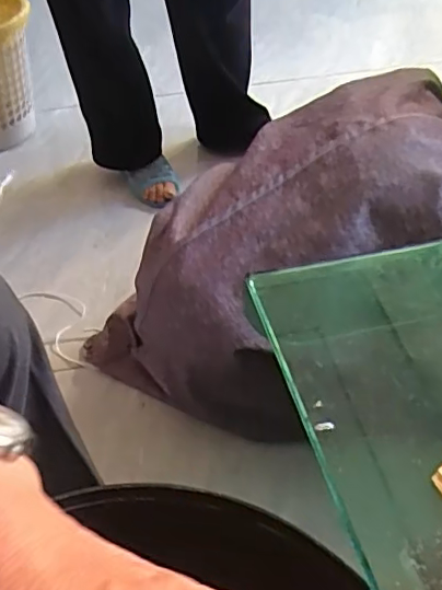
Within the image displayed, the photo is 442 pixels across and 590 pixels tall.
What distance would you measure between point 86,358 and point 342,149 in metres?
0.487

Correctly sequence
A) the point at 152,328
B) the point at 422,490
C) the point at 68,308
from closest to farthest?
the point at 422,490 → the point at 152,328 → the point at 68,308

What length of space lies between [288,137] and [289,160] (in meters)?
0.066

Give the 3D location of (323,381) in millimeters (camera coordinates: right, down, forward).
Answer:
(63, 53, 393)

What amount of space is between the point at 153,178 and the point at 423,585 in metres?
0.972

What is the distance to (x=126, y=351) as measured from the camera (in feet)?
2.942

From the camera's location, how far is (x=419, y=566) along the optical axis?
315mm

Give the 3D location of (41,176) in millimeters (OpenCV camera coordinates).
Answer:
(-363, -239, 1229)

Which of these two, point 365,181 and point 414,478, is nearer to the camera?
point 414,478

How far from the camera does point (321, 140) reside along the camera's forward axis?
2.419 feet

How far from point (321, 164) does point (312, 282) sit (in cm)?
27.4

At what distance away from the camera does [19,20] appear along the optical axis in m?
1.120

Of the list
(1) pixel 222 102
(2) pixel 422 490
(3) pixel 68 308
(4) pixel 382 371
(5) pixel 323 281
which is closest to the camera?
(2) pixel 422 490

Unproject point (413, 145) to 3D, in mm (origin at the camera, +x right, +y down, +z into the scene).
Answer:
(209, -164, 685)

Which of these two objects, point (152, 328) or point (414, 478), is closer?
point (414, 478)

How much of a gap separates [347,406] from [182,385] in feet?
1.377

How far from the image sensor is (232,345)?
659mm

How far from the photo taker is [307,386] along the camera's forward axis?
39.0 centimetres

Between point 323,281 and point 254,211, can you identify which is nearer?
point 323,281

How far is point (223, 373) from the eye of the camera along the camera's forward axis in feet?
2.260

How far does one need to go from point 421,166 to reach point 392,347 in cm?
31.3

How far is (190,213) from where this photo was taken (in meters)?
0.762

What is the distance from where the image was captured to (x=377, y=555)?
31.8 cm
